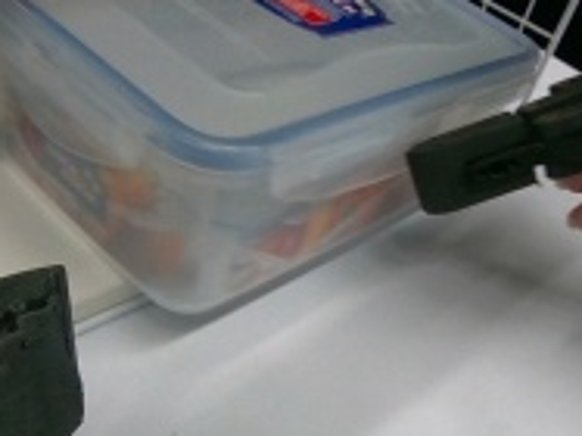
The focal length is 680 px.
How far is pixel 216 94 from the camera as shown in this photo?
0.194 metres

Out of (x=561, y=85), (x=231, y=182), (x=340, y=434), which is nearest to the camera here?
(x=231, y=182)

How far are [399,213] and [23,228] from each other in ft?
0.453

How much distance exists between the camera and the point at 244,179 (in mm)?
181

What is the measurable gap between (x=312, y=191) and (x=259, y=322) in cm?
5.6

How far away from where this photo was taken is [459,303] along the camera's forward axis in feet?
0.889

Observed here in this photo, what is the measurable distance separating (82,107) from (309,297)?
0.106 meters

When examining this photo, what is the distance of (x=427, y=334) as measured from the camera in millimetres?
252

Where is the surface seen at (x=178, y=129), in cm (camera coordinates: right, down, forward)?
(-2.8, -2.2, 17.8)

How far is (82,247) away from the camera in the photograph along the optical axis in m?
0.225

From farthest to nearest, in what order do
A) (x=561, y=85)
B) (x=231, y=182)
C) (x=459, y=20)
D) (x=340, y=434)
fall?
(x=459, y=20) → (x=561, y=85) → (x=340, y=434) → (x=231, y=182)

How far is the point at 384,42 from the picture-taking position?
0.243 m

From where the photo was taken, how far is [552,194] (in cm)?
36.7

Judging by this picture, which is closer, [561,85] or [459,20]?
[561,85]

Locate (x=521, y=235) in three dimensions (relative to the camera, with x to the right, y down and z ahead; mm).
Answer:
(113, 8, 324)

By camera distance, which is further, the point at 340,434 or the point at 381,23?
the point at 381,23

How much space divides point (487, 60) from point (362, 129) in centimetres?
7.4

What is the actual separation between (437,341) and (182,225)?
0.114 metres

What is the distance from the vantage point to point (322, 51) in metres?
0.228

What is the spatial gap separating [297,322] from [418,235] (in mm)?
89

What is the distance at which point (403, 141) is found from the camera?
0.229 m

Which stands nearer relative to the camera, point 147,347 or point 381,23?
point 147,347

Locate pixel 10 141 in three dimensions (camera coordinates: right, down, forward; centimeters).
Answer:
(-9.6, -2.6, 24.1)
